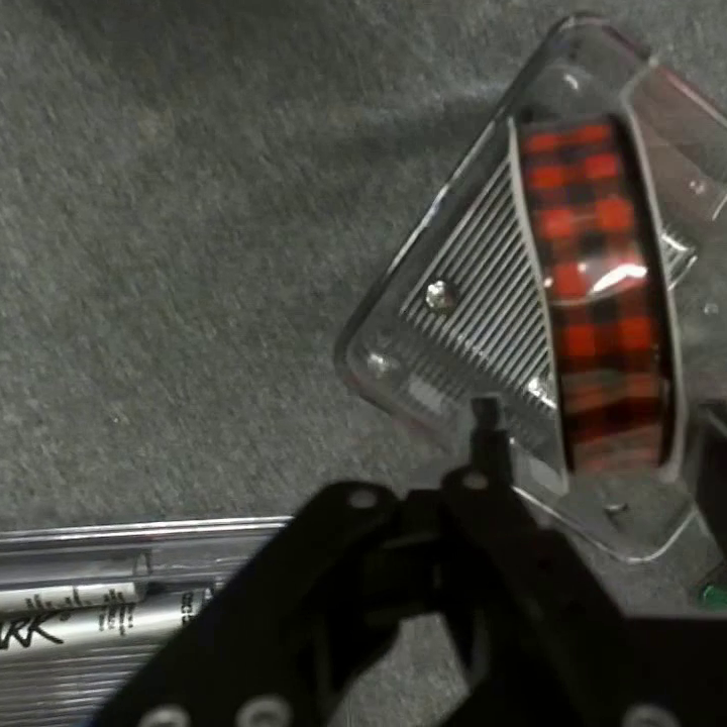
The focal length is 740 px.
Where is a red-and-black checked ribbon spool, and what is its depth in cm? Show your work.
Position in the image: (587, 200)
Opposite edges: (574, 120), (633, 470)
Apparent size = √((633 − 574)² + (470 − 120)²) = 355 px
Real size ≈ 7.9 cm
Depth = focal length × real size / apparent size = 740 × 7.9 / 355 = 16.5 cm
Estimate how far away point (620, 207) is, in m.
0.15
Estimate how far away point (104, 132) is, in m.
0.22
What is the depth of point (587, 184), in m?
0.15
